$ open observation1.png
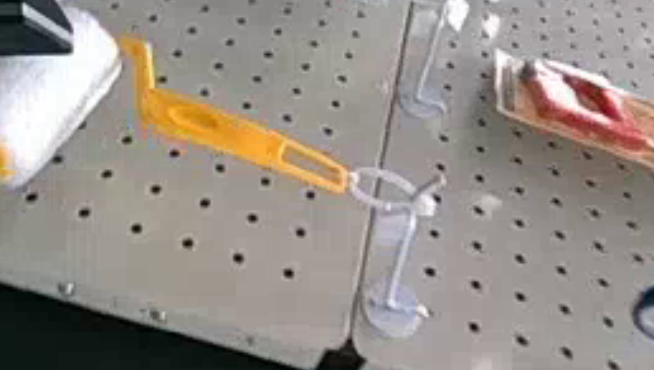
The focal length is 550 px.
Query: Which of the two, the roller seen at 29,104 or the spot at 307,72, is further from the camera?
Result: spot at 307,72
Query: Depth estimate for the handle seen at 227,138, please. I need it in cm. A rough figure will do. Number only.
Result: 24
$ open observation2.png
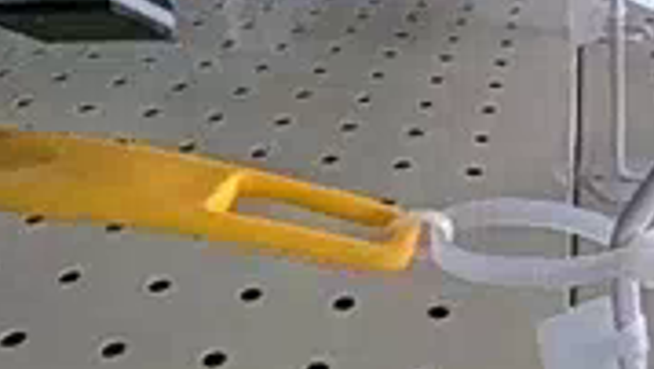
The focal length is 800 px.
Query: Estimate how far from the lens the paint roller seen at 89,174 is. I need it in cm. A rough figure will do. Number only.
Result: 13
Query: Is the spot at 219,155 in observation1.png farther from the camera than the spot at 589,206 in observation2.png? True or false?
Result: true
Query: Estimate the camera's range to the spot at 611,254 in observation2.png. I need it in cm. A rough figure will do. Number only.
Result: 11
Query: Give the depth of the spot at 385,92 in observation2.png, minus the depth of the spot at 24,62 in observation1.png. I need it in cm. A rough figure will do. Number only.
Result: 17
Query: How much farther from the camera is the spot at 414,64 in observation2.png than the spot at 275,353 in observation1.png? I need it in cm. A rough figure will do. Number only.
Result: 12
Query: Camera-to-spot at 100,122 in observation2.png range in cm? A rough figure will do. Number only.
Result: 37
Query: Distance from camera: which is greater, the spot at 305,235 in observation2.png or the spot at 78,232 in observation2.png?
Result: spot at 78,232 in observation2.png
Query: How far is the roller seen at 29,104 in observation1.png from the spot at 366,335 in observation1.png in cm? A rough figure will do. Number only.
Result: 19
